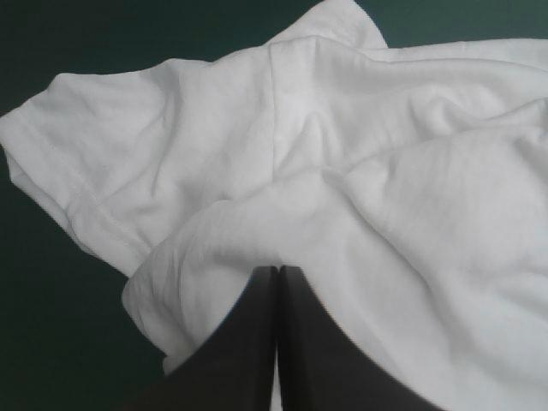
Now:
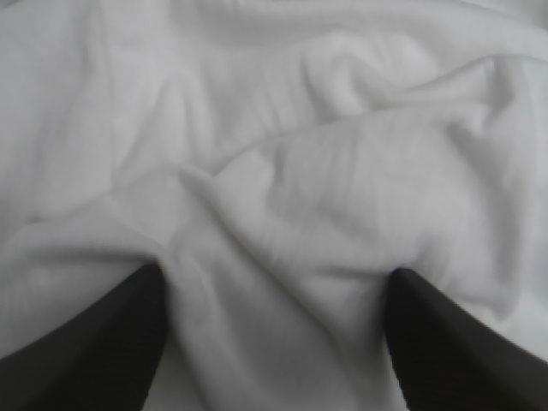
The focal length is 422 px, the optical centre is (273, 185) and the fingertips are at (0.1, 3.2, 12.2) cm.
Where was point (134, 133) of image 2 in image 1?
[288, 146]
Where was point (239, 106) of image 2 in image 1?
[361, 130]
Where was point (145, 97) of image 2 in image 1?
[296, 124]
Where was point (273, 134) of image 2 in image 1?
[386, 149]
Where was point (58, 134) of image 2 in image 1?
[240, 143]
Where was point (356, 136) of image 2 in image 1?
[449, 147]
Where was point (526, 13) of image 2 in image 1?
out of view
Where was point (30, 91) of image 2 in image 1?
[223, 116]
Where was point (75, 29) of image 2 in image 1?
[255, 80]
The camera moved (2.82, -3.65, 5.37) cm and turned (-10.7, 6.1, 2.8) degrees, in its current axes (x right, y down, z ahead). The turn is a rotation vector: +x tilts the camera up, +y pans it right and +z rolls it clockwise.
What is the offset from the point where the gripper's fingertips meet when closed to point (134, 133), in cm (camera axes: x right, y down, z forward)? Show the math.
In image 1: (288, 146)
Lens distortion: small
Corrected for the turn = (288, 146) rotated by (10.7, -6.1, -2.8) degrees = (239, 64)
Parallax in x = 239 − 134 = 105 px
Pixels from centre = 239 − 273 = -34 px
Depth = (focal length × move right − pixels from centre × move ahead) / parallax = (422 × 2.82 − (-34) × 5.37) / 105 = (1190.04 − (-182.58)) / 105 = 1372.62 / 105 = 13.1 cm
Right of the camera = (x − centre x) × depth / focal length = (134 − 273) × 13.1 / 422 = -4.3 cm
Down from the camera = (y − centre y) × depth / focal length = (133 − 185) × 13.1 / 422 = -1.6 cm
Offset = (right, down, depth) − fingertips = (-4.3, -1.6, 13.1) − (0.1, 3.2, 12.2) = (-4.4, -4.8, 0.9) cm
Between the fingers? no
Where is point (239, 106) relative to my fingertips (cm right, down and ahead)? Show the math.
In image 1: (361, 130)
Lens distortion: small
Corrected for the turn = (361, 130) rotated by (10.7, -6.1, -2.8) degrees = (313, 45)
Parallax in x = 313 − 239 = 74 px
Pixels from centre = 313 − 273 = 40 px
Depth = (focal length × move right − pixels from centre × move ahead) / parallax = (422 × 2.82 − 40 × 5.37) / 74 = (1190.04 − 214.8) / 74 = 975.24 / 74 = 13.2 cm
Right of the camera = (x − centre x) × depth / focal length = (239 − 273) × 13.2 / 422 = -1.1 cm
Down from the camera = (y − centre y) × depth / focal length = (106 − 185) × 13.2 / 422 = -2.5 cm
Offset = (right, down, depth) − fingertips = (-1.1, -2.5, 13.2) − (0.1, 3.2, 12.2) = (-1.2, -5.7, 1.0) cm
Between the fingers? no
